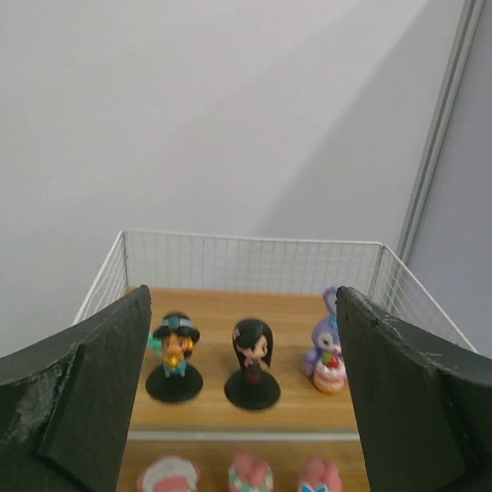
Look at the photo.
The figurine at pixel (175, 381) sits 213 mm from the gripper's fingertips.
Only counting the approach direction, the purple-blue bunny at pixel (326, 338) is forward of the fingertip plane by 75 mm.
The left/right gap between the gripper fingers and the purple-blue bunny at pixel (326, 338) measures 70 mm to the right.
